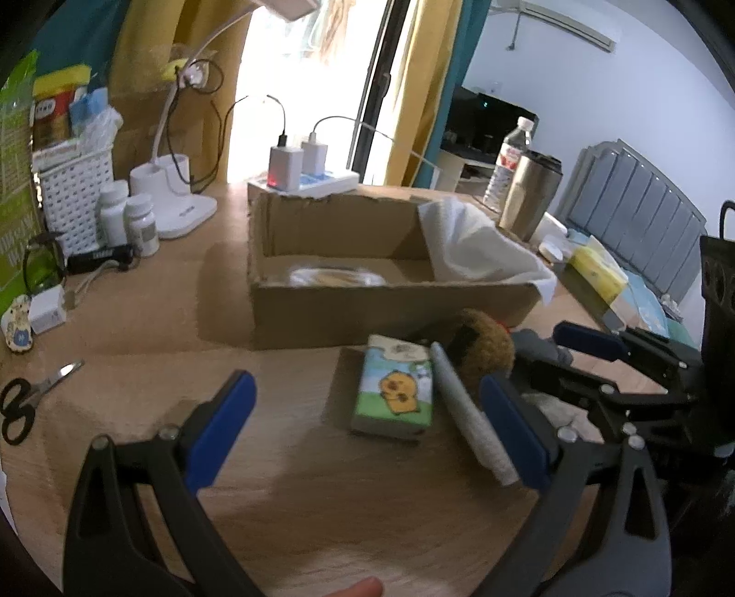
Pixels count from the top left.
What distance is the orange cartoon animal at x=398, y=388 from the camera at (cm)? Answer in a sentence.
The image puts the orange cartoon animal at x=398, y=388 at a depth of 16.1 cm.

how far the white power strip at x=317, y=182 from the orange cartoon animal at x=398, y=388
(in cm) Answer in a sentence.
From the white power strip at x=317, y=182 to the orange cartoon animal at x=398, y=388 it is 33.7 cm.

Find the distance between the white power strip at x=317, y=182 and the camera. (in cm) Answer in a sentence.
In this image, the depth of the white power strip at x=317, y=182 is roughly 39.3 cm.

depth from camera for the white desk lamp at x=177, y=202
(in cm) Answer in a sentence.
Looking through the camera, the white desk lamp at x=177, y=202 is about 28.4 cm away.

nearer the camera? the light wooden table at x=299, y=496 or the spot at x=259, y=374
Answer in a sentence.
Between the light wooden table at x=299, y=496 and the spot at x=259, y=374, the one that comes first in depth is the light wooden table at x=299, y=496.

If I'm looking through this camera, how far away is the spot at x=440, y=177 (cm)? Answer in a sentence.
The distance from the camera to the spot at x=440, y=177 is 127.3 cm.

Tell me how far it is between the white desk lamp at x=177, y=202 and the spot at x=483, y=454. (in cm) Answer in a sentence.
Taking depth into account, the white desk lamp at x=177, y=202 and the spot at x=483, y=454 are 39.9 cm apart.

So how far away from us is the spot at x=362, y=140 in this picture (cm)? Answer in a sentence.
The distance from the camera to the spot at x=362, y=140 is 117.8 cm.

